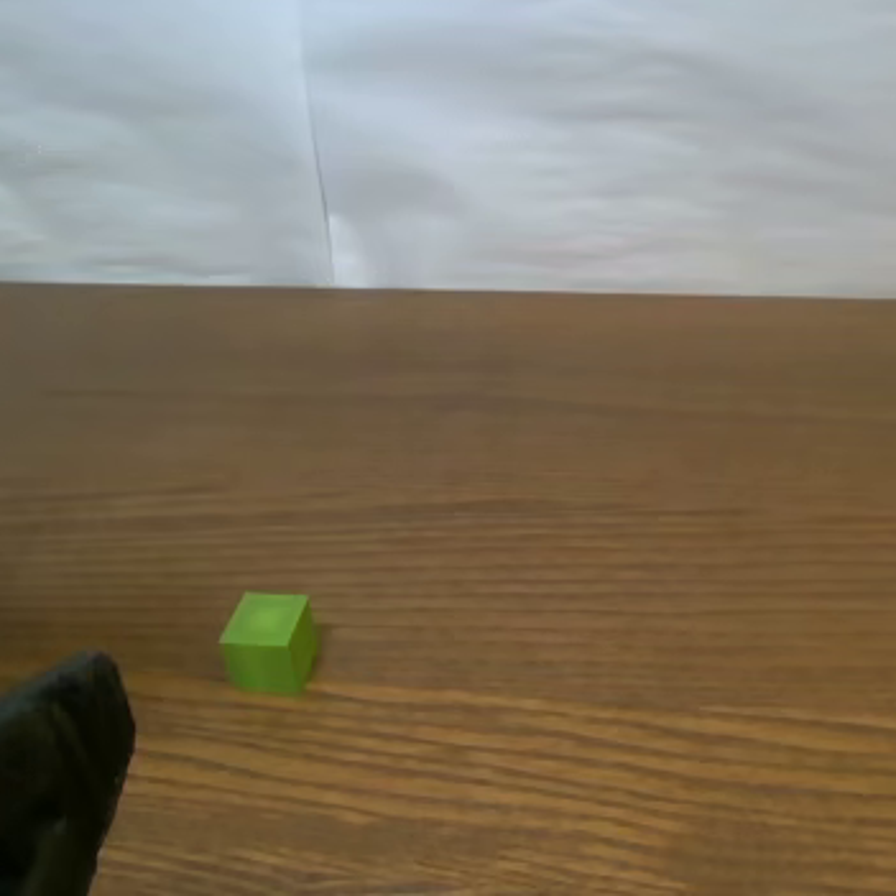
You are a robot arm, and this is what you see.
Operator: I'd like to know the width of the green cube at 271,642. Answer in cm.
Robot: 3.6
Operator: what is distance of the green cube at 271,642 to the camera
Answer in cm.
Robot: 30.5
